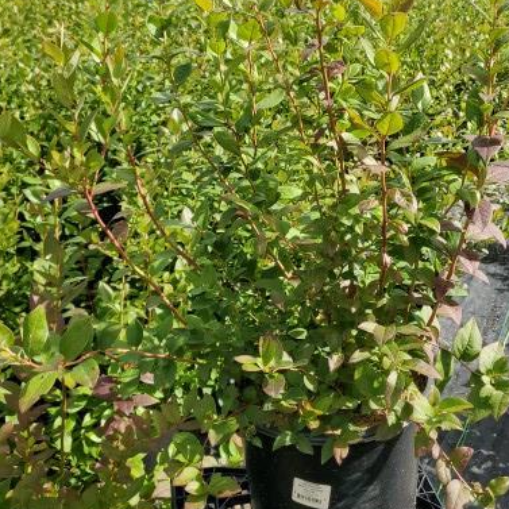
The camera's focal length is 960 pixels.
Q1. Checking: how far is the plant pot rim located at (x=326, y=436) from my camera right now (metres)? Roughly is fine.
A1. 1.4

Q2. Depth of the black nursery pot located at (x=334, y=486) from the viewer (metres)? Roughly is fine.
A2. 1.5

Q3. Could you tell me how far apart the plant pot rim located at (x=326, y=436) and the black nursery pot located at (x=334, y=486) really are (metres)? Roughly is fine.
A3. 0.1

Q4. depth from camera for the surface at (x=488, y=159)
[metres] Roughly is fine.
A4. 1.3

